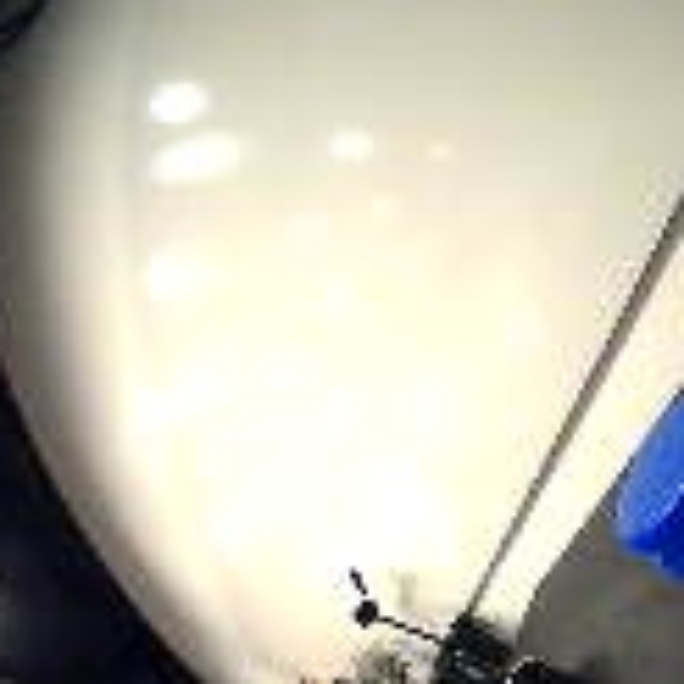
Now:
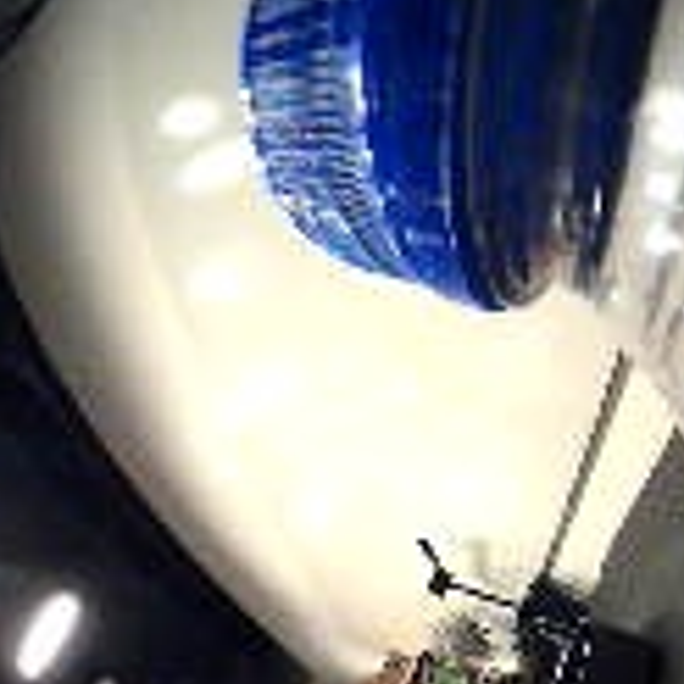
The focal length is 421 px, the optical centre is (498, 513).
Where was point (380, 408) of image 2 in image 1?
[327, 435]
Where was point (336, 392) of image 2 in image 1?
[284, 412]
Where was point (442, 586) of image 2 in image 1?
[368, 618]
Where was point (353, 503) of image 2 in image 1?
[282, 524]
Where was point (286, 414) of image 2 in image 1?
[227, 427]
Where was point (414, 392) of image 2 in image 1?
[364, 424]
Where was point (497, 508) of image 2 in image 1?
[430, 544]
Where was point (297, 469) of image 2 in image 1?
[228, 483]
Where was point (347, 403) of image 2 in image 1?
[293, 425]
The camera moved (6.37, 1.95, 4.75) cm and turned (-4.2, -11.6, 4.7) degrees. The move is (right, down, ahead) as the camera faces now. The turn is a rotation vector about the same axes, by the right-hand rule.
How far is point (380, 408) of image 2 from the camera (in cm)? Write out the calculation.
Match in image 1: (327, 435)
Lens distortion: too large to triangulate
Estimated depth ~ 113.8 cm
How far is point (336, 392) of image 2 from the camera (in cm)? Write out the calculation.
Match in image 1: (284, 412)
Lens distortion: too large to triangulate
Estimated depth ~ 114.9 cm
